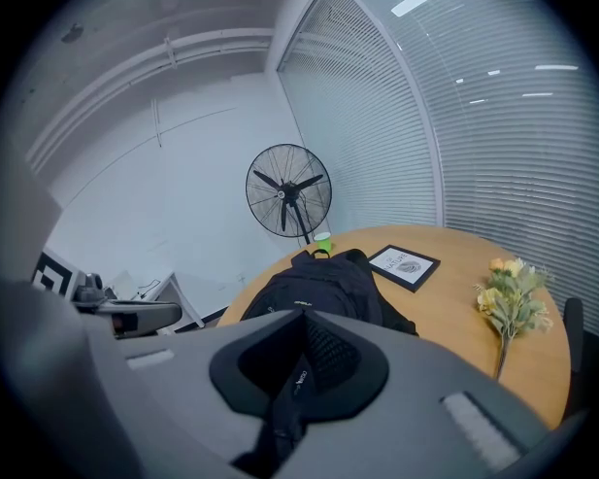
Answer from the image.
Along the camera's viewing axis, the spot at pixel (423, 142) is 0.46 m out.
The depth of the spot at pixel (238, 153) is 1.26 m.
The distance separating the spot at pixel (238, 153) and the spot at pixel (423, 142) is roughly 1.45 m.
Judging by eye, the spot at pixel (316, 159) is 0.96 m from the camera.
